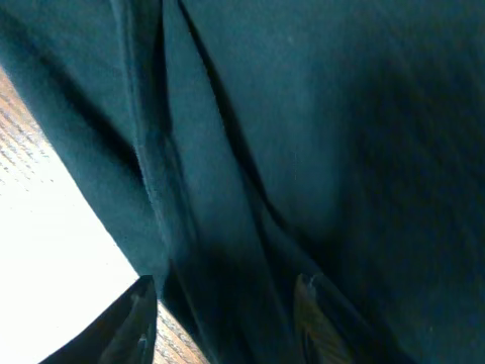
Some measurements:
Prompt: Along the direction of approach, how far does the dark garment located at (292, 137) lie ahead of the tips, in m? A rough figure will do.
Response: 0.05 metres

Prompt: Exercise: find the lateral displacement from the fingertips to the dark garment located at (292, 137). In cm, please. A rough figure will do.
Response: right 3 centimetres

